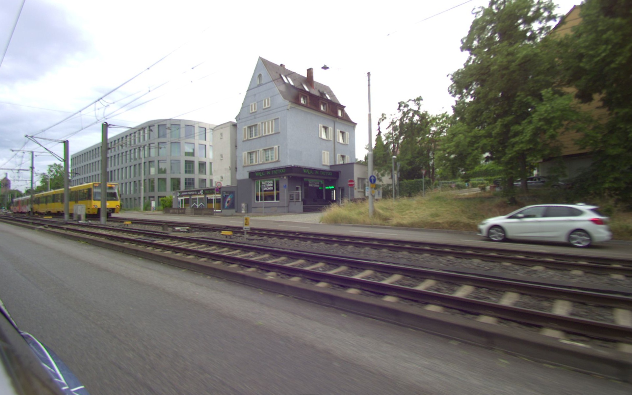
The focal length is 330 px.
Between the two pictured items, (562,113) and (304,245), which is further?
(562,113)

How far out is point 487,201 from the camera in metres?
21.0

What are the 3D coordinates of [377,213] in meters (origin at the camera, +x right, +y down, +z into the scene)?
(4.55, 1.14, 22.56)

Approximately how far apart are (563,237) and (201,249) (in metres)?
12.9

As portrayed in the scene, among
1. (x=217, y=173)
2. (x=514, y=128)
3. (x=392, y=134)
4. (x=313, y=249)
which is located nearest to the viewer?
(x=313, y=249)

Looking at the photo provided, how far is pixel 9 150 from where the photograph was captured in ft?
89.4

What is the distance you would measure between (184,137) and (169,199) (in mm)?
16673

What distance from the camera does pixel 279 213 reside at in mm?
35320

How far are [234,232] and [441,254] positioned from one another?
997cm

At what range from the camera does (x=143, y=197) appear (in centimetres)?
5805

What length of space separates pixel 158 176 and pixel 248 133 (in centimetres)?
3523

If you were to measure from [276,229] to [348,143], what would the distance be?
87.0 ft

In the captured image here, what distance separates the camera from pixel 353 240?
12.9 metres

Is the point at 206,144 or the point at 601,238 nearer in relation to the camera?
the point at 601,238

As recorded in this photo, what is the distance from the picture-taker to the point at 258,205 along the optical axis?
3768 centimetres

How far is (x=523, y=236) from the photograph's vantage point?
12807mm

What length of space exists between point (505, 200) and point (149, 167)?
215 ft

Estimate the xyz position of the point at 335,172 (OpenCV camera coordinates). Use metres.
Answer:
(2.93, -2.77, 39.40)

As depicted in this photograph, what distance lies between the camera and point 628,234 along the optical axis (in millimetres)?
10811

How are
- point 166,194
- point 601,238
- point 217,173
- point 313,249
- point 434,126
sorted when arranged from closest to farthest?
point 313,249 → point 601,238 → point 434,126 → point 217,173 → point 166,194

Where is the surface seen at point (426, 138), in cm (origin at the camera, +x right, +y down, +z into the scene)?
(1566, -763, 4479)

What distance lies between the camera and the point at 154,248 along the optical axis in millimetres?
10360
